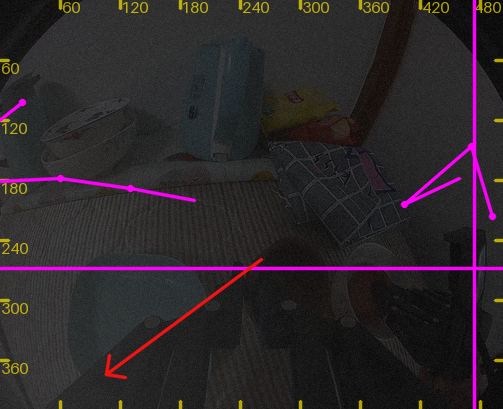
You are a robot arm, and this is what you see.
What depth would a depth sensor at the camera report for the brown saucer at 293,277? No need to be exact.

0.14 m.

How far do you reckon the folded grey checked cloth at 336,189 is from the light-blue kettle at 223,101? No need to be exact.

0.19 m.

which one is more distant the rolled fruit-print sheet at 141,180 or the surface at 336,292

The rolled fruit-print sheet at 141,180.

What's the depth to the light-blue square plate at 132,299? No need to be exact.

0.16 m.

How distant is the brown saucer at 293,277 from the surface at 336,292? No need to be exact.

0.08 m.

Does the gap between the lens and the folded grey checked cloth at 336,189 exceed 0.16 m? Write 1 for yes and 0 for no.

1

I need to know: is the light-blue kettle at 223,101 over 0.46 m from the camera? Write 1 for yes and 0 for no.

0

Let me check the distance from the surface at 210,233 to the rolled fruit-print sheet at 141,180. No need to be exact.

0.13 m.

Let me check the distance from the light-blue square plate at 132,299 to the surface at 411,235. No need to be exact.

0.61 m.

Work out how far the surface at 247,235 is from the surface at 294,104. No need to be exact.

0.28 m.

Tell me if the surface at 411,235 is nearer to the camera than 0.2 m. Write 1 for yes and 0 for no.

0

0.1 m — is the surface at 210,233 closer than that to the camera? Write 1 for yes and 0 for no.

0

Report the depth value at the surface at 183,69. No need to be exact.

0.28 m.

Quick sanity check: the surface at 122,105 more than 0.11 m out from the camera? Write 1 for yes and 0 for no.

1

